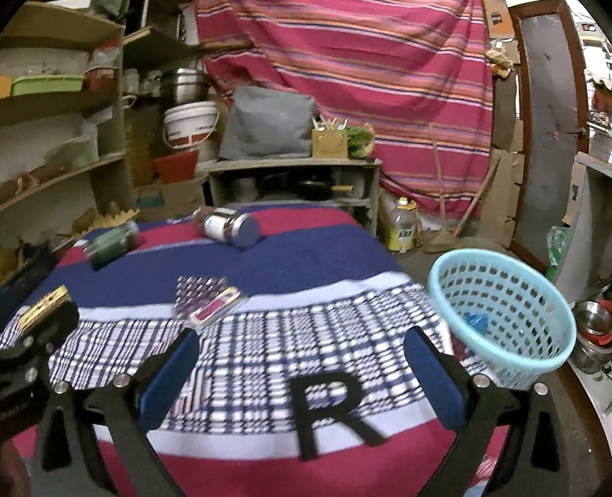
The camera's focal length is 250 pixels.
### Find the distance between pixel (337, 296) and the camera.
291mm

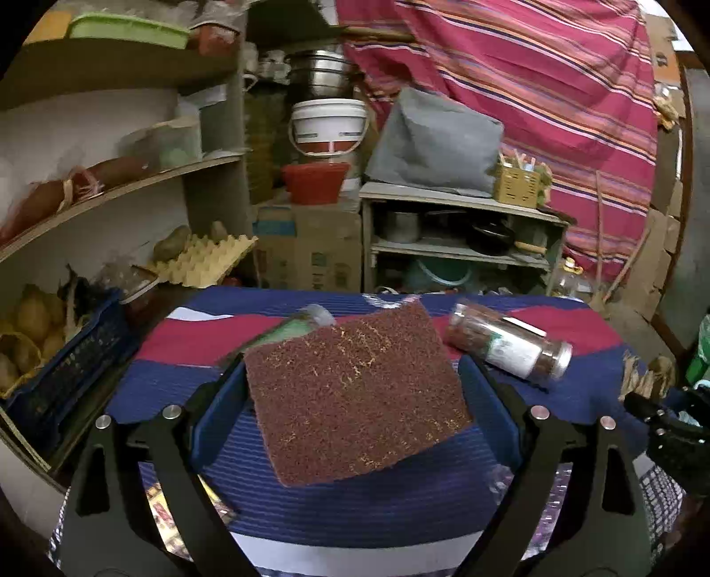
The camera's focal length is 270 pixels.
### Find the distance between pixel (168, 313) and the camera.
509mm

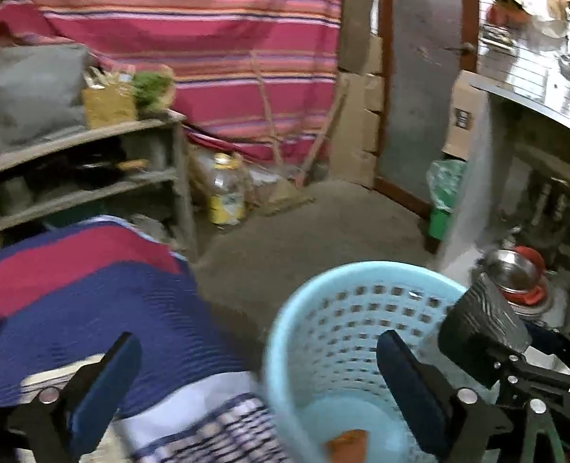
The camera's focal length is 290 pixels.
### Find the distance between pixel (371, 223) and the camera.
1434mm

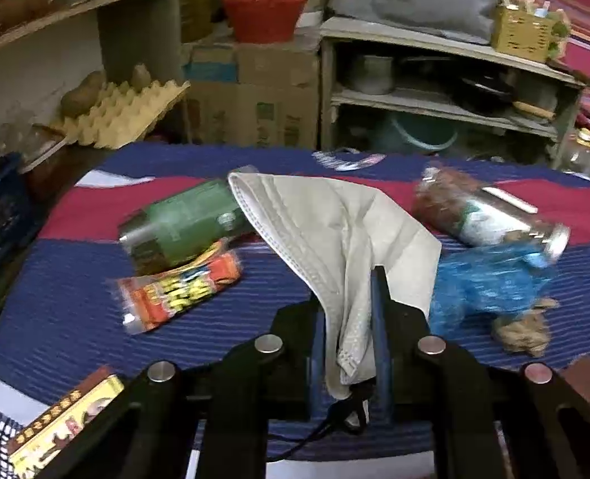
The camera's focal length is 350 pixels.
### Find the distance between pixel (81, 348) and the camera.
233mm

